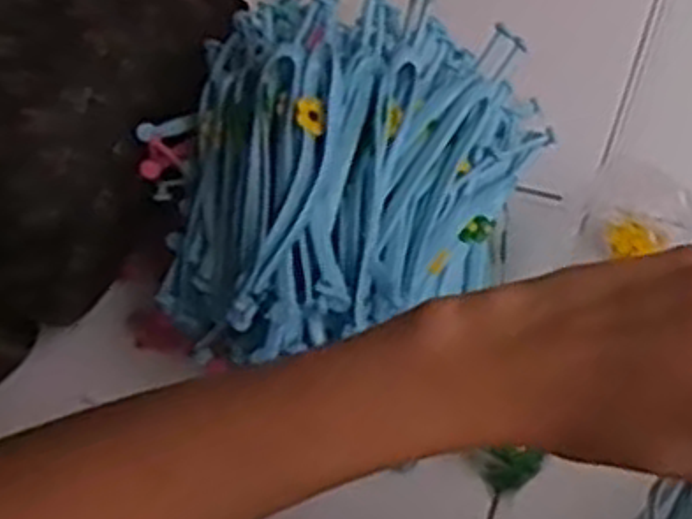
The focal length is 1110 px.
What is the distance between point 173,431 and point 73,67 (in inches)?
17.98

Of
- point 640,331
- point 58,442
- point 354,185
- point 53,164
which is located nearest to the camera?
point 640,331

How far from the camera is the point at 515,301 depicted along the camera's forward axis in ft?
1.09

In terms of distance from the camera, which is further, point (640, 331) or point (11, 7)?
point (11, 7)

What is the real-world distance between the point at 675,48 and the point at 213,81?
1.438 ft

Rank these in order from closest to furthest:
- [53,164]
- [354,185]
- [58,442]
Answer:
[58,442], [354,185], [53,164]

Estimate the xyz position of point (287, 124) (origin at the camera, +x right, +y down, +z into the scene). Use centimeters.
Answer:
(-3.1, -7.9, 66.5)

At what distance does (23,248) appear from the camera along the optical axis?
0.77m

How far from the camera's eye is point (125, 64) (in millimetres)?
767

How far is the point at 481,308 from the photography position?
333 millimetres

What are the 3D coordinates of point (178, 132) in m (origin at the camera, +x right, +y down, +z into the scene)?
(-0.107, -0.085, 0.788)

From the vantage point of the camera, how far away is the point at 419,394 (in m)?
0.33

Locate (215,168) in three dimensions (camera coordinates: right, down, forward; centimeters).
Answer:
(-7.8, -5.8, 73.2)

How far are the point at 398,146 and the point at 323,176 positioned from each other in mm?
55

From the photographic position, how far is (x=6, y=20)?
0.75 metres

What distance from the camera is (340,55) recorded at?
0.67 meters

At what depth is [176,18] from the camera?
2.608 ft

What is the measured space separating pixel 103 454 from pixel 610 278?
16.0 cm

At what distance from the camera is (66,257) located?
30.33 inches

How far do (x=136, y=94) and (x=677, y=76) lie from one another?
483 millimetres

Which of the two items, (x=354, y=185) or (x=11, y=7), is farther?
(x=11, y=7)

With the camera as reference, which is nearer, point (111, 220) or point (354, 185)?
point (354, 185)

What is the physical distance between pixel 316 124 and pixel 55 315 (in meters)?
0.25
